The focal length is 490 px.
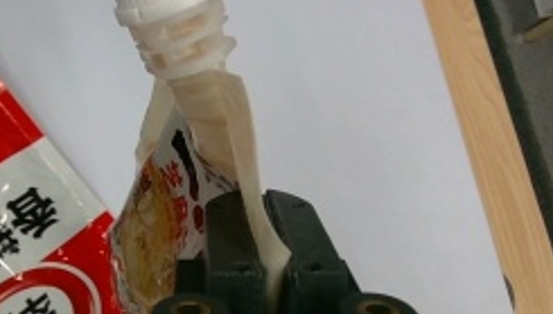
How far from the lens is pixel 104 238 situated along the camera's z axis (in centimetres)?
28.4

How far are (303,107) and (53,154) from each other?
0.600ft

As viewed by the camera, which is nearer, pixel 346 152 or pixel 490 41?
pixel 346 152

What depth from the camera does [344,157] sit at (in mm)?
378

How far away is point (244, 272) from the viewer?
0.253ft

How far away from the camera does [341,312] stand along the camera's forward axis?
0.232ft

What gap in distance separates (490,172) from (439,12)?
0.16m

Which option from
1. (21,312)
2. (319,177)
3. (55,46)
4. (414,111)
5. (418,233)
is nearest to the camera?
(21,312)

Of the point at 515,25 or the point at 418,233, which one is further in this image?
the point at 515,25

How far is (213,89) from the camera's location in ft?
0.28

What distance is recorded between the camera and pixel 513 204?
1.533ft

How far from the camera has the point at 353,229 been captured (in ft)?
1.19

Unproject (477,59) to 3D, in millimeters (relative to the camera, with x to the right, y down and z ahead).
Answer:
(186, -89, 498)

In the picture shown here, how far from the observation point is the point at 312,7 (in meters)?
0.41

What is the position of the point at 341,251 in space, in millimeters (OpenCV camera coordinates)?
(46, 68, 354)

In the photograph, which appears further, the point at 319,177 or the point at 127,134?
the point at 319,177

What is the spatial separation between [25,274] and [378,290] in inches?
9.39

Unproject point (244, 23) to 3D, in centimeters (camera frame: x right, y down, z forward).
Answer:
(-2.5, -9.8, 37.3)

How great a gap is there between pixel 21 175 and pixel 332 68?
24.3 cm

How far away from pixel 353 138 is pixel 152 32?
0.32 meters

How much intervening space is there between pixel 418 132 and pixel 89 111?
258 mm

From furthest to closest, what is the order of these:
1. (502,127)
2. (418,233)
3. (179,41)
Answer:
1. (502,127)
2. (418,233)
3. (179,41)

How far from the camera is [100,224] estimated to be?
0.28m
